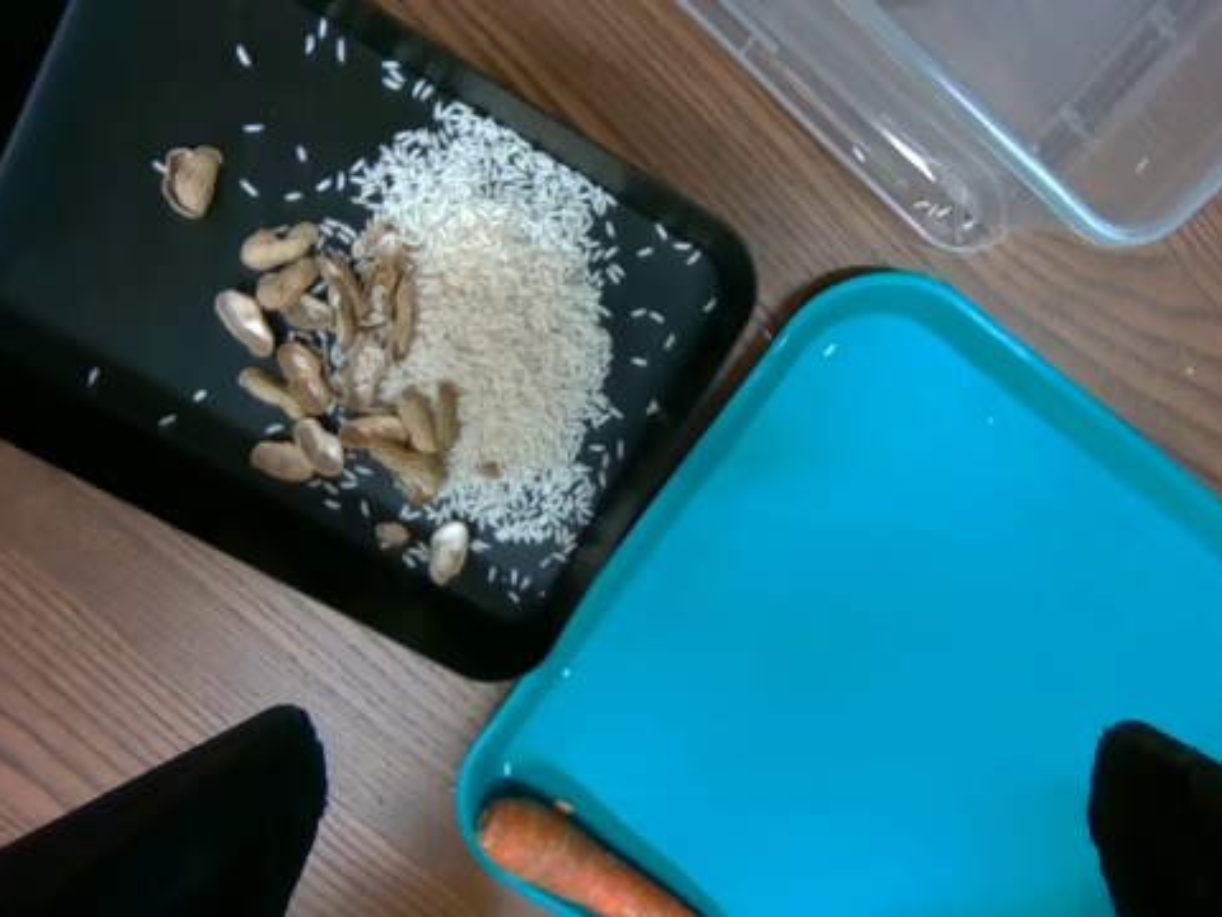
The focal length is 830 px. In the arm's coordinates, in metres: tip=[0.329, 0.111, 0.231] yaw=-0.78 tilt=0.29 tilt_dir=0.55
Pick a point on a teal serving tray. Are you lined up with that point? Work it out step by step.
Teal serving tray: pixel (930, 582)
Going straight down, the gripper lands at: (666, 441)
Error right in the picture: about 0.109 m
Error up in the picture: about -0.059 m
Picture right, in the arm's axes = (cos(yaw), sin(yaw)) = (cos(-0.78), sin(-0.78)) = (0.711, -0.703)
Picture up, in the arm's axes = (-sin(yaw), cos(yaw)) = (0.703, 0.711)
Move = error right * picture right + error up * picture up = 0.109 * (0.711, -0.703) + (-0.059) * (0.703, 0.711) = (0.036, -0.119) m
Goal = tip + move = (0.329, 0.111) + (0.036, -0.119) = (0.365, -0.008) m
Length of the move = sqrt(0.036^2 + (-0.119)^2) = 0.124 m
Lined up (within 0.02 m)? 0.124 >= 0.02, so no
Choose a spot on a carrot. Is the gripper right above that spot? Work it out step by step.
Carrot: pixel (540, 849)
Going straight down, the gripper lands at: (666, 441)
Error right in the picture: about -0.051 m
Error up in the picture: about -0.164 m
Picture right, in the arm's axes = (cos(yaw), sin(yaw)) = (cos(-0.78), sin(-0.78)) = (0.711, -0.703)
Picture up, in the arm's axes = (-sin(yaw), cos(yaw)) = (0.703, 0.711)
Move = error right * picture right + error up * picture up = -0.051 * (0.711, -0.703) + (-0.164) * (0.703, 0.711) = (-0.152, -0.081) m
Goal = tip + move = (0.329, 0.111) + (-0.152, -0.081) = (0.177, 0.030) m
Length of the move = sqrt((-0.152)^2 + (-0.081)^2) = 0.172 m
Lined up (within 0.02 m)? 0.172 >= 0.02, so no
